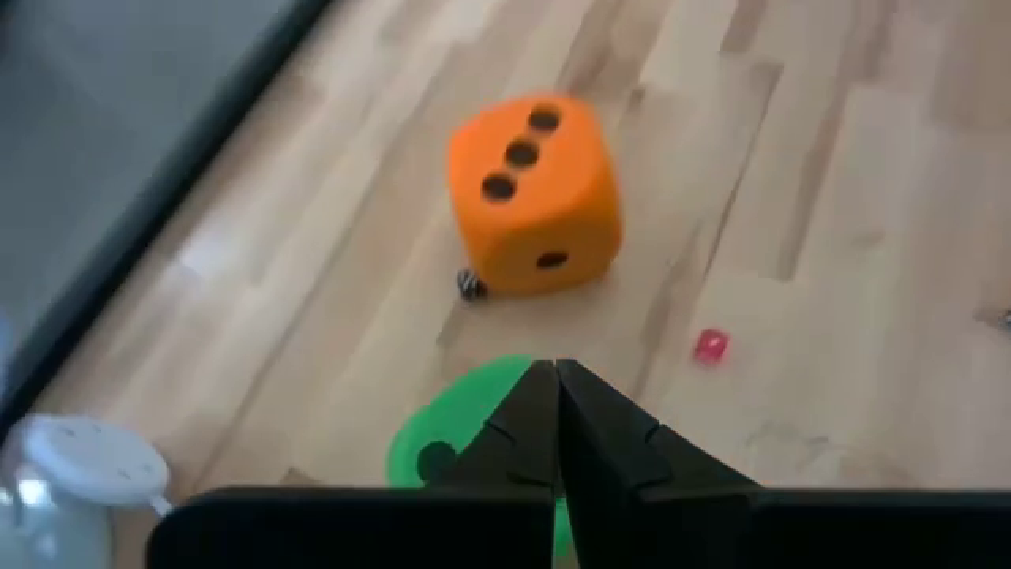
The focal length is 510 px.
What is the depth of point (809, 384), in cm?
26.2
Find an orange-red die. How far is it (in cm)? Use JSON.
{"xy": [531, 171], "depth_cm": 24.2}
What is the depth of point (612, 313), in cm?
29.3
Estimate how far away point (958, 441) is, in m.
0.24
